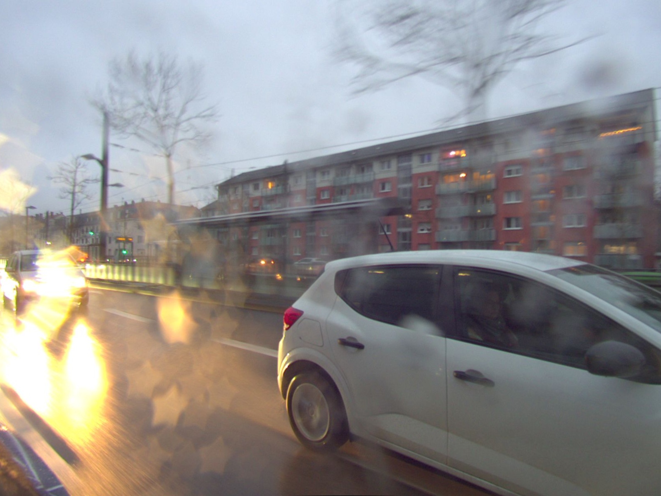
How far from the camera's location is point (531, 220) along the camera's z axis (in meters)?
40.0

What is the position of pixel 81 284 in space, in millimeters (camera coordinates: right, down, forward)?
(-7239, 1031, 12358)

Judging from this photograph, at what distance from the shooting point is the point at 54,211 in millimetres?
12125

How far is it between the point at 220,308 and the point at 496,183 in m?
37.9

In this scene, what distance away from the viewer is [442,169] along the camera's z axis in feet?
152

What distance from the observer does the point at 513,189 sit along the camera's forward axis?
4118 centimetres

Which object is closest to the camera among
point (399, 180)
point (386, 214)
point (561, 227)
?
point (386, 214)

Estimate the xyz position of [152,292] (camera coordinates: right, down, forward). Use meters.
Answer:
(-6.43, 1.55, 15.26)

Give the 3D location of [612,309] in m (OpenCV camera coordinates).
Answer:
(2.01, 0.43, 2.86)

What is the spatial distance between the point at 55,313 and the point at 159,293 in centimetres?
331

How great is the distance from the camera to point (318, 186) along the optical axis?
59.9 m

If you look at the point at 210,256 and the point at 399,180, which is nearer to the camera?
the point at 210,256

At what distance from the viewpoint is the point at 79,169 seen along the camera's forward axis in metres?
26.1

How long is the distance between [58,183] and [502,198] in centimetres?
3789

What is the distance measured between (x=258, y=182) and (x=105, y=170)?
48.7 meters

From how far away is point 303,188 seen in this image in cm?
6196

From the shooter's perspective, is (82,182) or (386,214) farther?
(82,182)

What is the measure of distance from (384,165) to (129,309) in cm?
4470

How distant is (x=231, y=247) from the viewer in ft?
47.5

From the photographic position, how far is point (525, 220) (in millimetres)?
40246

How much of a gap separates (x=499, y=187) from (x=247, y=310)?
124ft

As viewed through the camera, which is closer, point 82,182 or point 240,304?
point 240,304

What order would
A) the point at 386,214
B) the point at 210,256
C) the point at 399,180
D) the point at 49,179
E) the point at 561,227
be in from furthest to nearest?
1. the point at 399,180
2. the point at 561,227
3. the point at 49,179
4. the point at 210,256
5. the point at 386,214
